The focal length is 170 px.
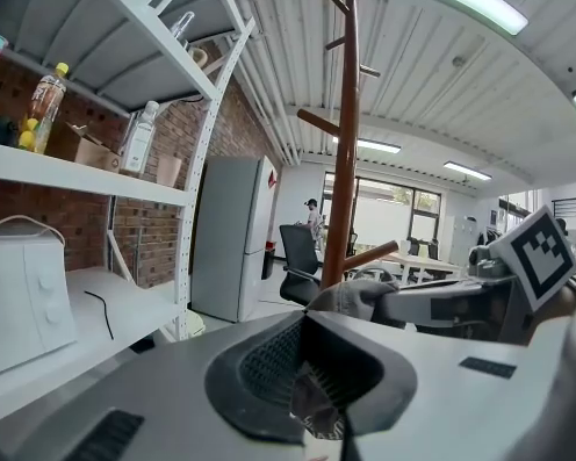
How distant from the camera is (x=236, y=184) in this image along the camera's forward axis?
143.0cm

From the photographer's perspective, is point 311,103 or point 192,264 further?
point 311,103

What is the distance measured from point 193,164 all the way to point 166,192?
153mm

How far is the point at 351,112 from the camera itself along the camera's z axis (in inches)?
9.49

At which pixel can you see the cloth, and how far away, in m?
(352,294), 0.147 m

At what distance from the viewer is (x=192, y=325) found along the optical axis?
776 millimetres

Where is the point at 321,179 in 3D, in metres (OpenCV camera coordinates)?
(0.781, -1.223, 4.017)

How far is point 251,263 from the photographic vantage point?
59.80 inches

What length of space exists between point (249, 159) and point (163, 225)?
0.870 metres

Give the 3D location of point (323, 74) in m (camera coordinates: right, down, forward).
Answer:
(0.414, -1.966, 1.732)

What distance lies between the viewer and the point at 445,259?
11.186 ft

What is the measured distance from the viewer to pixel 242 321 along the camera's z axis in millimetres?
1449

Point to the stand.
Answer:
[345,143]

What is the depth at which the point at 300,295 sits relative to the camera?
1.300 metres

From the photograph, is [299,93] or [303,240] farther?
[299,93]

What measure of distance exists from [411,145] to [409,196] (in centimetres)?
140.0

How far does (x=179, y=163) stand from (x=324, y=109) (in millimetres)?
2669

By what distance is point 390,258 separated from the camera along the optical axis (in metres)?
2.371

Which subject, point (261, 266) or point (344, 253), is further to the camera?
point (261, 266)
